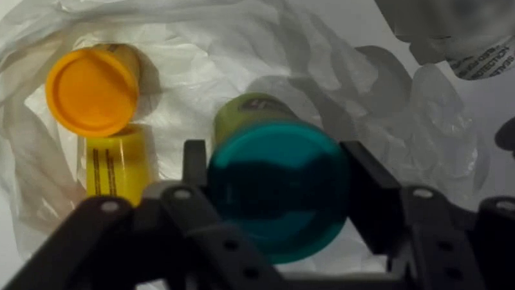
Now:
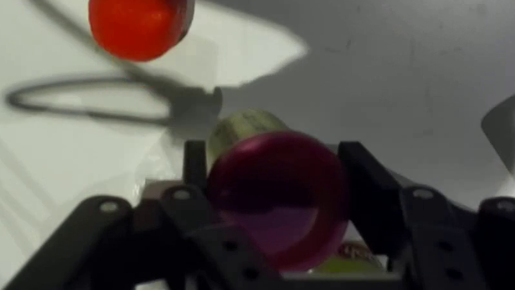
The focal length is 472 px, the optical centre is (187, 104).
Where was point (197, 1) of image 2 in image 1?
out of view
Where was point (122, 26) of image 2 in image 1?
out of view
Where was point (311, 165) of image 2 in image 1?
moved
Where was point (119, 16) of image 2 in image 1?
out of view
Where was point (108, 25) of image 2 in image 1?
out of view
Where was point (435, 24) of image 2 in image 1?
out of view
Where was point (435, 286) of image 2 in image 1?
on the gripper
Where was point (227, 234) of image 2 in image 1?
on the gripper
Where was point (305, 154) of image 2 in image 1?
moved
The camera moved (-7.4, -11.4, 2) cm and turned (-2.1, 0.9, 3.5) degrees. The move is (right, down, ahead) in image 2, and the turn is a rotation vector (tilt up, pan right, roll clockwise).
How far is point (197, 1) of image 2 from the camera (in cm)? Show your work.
Same point in image 1: out of view, so can't triangulate
Depth by eye: about 23.2 cm
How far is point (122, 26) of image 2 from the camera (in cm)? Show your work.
Same point in image 1: out of view, so can't triangulate
Depth by eye: about 19.6 cm
